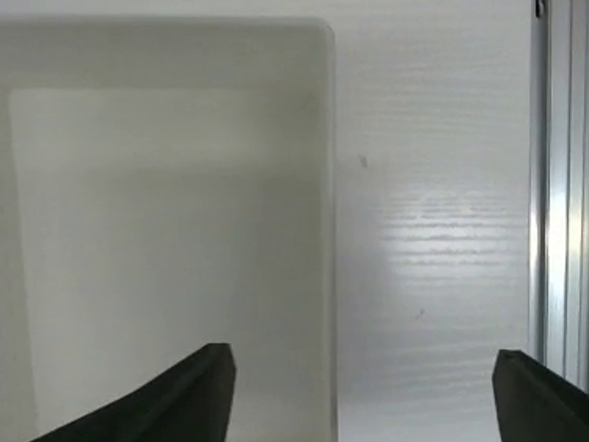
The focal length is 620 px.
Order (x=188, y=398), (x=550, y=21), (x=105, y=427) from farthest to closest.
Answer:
(x=550, y=21)
(x=188, y=398)
(x=105, y=427)

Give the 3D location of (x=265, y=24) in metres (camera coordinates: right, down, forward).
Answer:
(-0.010, -0.075, 0.245)

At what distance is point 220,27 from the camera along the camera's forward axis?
245 mm

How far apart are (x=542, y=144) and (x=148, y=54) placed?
0.161m

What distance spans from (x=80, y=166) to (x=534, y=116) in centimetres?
18.2

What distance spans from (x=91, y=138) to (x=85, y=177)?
15 millimetres

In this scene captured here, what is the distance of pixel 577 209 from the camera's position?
25.3cm

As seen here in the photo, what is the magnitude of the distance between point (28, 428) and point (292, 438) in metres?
0.106

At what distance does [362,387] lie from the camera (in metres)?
0.252

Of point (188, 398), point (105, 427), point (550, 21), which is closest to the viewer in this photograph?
point (105, 427)

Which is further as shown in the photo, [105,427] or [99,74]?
[99,74]

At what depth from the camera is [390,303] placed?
0.250 meters

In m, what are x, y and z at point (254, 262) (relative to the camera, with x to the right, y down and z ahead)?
(-0.015, 0.017, 0.250)

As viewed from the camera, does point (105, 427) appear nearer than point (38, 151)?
Yes

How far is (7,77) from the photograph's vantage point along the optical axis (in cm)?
24.8

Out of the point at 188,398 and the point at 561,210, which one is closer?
the point at 188,398

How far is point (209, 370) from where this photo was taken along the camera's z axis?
0.428ft

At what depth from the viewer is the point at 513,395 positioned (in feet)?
0.412

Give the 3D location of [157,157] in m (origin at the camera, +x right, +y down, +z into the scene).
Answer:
(-0.052, -0.024, 0.249)

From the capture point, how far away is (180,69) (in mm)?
247

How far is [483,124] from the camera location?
0.245 m

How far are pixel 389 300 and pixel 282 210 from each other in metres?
0.056

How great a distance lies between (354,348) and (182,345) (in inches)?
2.75
